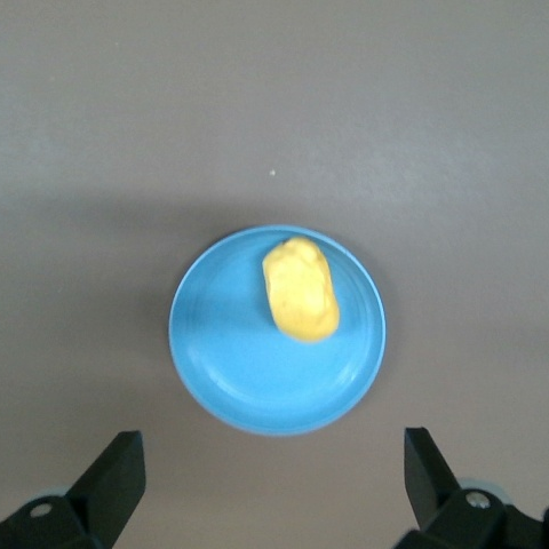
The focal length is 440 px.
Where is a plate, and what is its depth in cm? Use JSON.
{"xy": [267, 382], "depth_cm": 42.4}
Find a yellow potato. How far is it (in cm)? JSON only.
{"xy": [304, 308], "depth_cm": 37.0}
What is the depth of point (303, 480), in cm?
45.2
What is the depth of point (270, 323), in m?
0.42
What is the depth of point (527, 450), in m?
0.45
